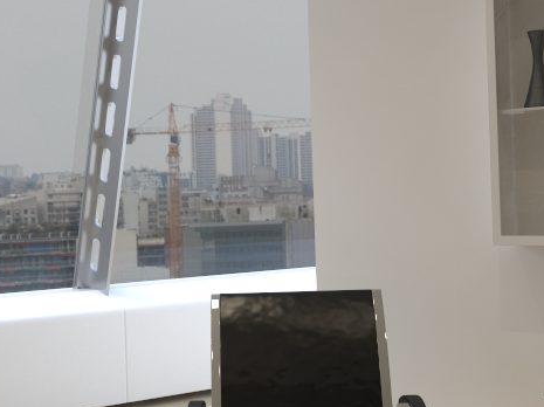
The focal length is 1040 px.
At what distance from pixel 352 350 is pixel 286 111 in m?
3.90

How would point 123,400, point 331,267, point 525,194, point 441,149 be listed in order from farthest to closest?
1. point 123,400
2. point 331,267
3. point 441,149
4. point 525,194

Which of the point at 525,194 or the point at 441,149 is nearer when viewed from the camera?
the point at 525,194

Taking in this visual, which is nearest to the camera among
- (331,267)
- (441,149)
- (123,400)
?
(441,149)

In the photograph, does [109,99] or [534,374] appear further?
[109,99]

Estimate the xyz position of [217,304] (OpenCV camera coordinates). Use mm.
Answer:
(-201, 368, 3782)

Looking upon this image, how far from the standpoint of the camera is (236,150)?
285 inches

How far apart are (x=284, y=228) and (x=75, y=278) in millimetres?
1717

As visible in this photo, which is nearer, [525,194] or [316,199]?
[525,194]

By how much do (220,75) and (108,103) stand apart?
899 mm

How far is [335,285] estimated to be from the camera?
168 inches

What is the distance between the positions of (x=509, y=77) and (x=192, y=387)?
373 centimetres

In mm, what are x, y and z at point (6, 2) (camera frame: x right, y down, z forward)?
(-1534, -1159, 5918)

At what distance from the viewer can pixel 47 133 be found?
6.31 m

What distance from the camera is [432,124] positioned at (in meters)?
3.96

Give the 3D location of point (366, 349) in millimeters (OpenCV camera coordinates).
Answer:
(333, 514, 3688)

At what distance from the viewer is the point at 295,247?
7.82m

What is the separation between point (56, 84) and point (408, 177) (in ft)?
9.68

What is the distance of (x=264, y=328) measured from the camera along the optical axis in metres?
3.73

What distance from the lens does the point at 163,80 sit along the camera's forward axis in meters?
6.70

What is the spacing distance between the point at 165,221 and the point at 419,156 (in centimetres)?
330

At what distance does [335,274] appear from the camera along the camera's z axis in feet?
14.0

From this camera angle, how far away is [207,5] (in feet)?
22.2
